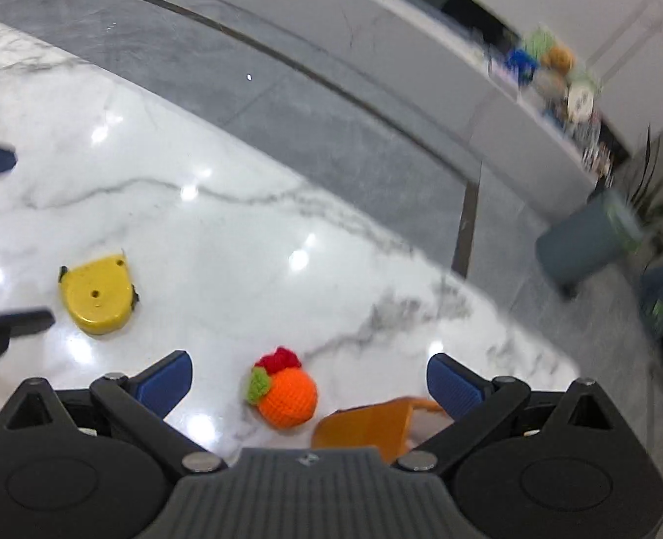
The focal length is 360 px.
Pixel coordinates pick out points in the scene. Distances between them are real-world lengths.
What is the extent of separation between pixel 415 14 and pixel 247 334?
1413 mm

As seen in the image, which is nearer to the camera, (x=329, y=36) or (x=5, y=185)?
(x=5, y=185)

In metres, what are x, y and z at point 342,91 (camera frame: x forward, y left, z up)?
(1.203, -0.045, 0.637)

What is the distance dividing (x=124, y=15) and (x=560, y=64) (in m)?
1.709

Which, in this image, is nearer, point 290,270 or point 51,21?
point 290,270

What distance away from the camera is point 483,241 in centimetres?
114.4

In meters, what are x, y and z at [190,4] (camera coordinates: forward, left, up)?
(1.138, 0.564, 1.100)

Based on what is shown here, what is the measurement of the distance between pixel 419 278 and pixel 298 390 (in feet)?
0.623

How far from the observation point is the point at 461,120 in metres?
1.252

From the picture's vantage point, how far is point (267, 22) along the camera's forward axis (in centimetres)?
126.5

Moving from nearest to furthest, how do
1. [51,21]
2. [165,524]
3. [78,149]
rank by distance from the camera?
[165,524], [78,149], [51,21]

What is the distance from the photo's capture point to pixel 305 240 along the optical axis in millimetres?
329

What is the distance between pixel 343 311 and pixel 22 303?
256mm

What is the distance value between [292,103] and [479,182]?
29.81 inches

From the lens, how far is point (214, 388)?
0.234m

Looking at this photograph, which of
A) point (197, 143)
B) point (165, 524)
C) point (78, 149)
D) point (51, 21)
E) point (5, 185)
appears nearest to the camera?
point (165, 524)

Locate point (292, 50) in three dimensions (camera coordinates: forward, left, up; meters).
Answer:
(1.215, 0.136, 0.834)

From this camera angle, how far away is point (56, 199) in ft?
0.745

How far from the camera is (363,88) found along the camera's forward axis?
1.267 meters

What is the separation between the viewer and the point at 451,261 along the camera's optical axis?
40.28 inches

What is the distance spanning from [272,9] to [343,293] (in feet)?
4.667

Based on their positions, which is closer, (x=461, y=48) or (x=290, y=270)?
(x=290, y=270)

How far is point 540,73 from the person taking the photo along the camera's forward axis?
1161mm
